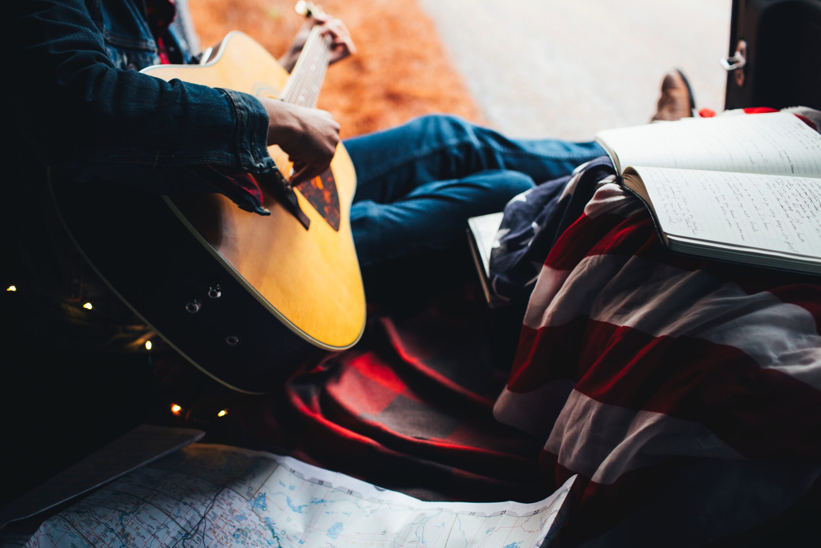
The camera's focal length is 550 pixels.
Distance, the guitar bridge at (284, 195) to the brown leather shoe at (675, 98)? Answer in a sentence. distance from the guitar bridge at (284, 195) to the brown leather shoe at (675, 98) is roughly 91.1 cm
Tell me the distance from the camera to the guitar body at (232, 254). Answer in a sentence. The guitar body at (232, 254) appears at a camera distance of 75.9 cm.
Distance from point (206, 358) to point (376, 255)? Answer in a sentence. The direct distance between point (376, 255) and point (206, 358) works out to 36.8 cm.
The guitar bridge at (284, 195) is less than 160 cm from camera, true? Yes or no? yes
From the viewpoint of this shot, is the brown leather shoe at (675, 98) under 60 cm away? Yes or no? no
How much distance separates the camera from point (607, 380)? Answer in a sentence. The camera sees point (607, 380) at a depth of 64.2 cm.
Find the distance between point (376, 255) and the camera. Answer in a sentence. The distance from the camera to point (376, 255) comes out to 104.4 cm.
